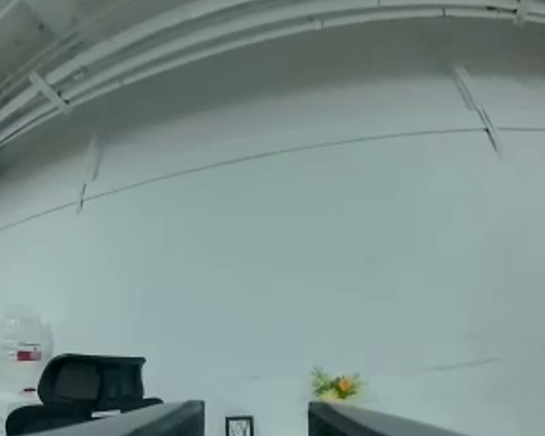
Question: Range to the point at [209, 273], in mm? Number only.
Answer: 1309

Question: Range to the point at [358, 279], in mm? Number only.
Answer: 1148

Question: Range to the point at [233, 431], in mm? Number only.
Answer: 913

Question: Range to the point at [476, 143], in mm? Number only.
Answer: 1321

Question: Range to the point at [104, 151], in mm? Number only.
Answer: 1993

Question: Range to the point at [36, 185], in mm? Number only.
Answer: 2089

